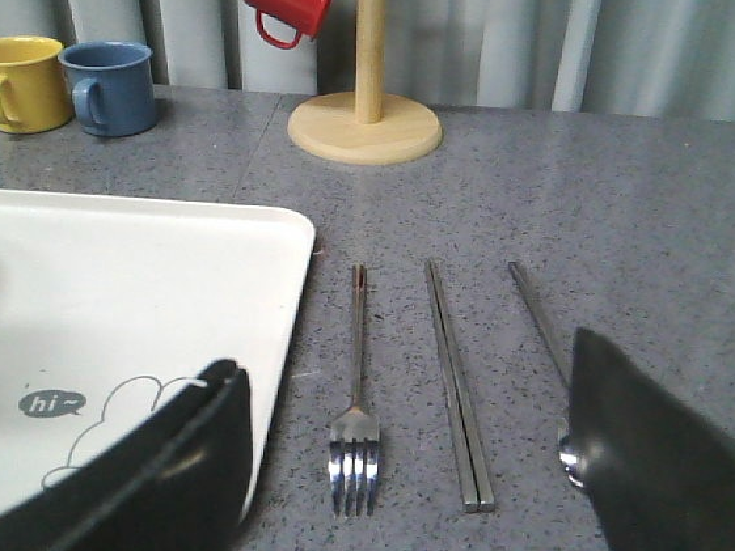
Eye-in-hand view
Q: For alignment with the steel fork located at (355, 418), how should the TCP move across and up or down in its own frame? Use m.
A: left by 0.028 and down by 0.138
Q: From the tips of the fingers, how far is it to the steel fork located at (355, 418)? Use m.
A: 0.227
